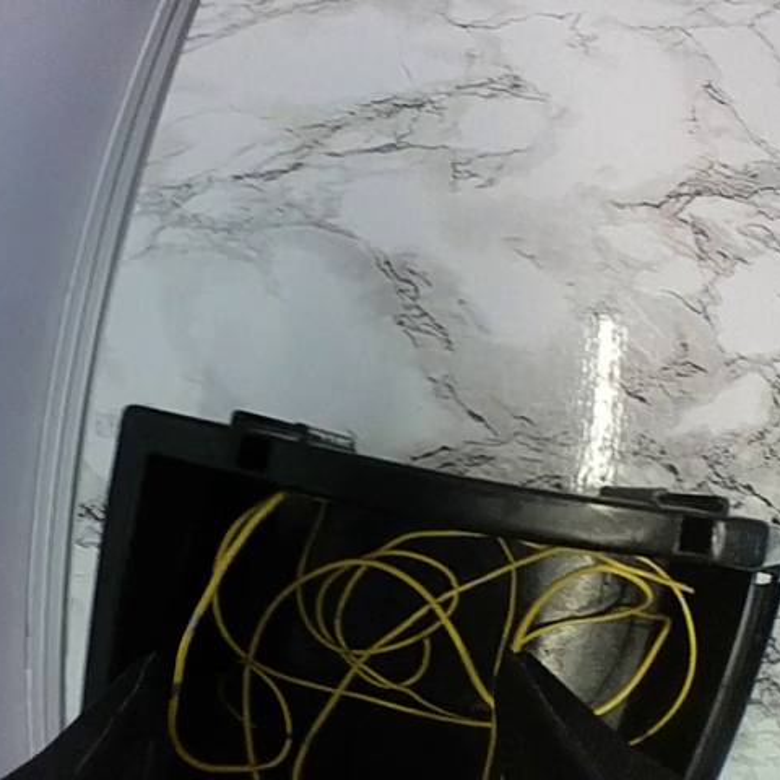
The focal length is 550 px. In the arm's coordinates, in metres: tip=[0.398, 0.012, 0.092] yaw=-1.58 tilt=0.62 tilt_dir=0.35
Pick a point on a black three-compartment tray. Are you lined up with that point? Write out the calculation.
Black three-compartment tray: at (161, 496)
Where the gripper would land if lowered vertically: (396, 596)
Offset right in the picture ≈ -0.045 m
Offset up in the picture ≈ 0.036 m
Picture right, in the arm's axes = (cos(yaw), sin(yaw)) = (cos(-1.58), sin(-1.58)) = (-0.009, -1.000)
Picture up, in the arm's axes = (-sin(yaw), cos(yaw)) = (1.000, -0.009)
Move = offset right · picture right + offset up · picture up = -0.045 · (-0.009, -1.000) + 0.036 · (1.000, -0.009) = (0.036, 0.045) m
New position = tip + move = (0.398, 0.012) + (0.036, 0.045) = (0.434, 0.057) m
Length of the move = √(0.036² + 0.045²) = 0.058 m
Lined up (within 0.02 m)? 0.058 ≥ 0.02, so no
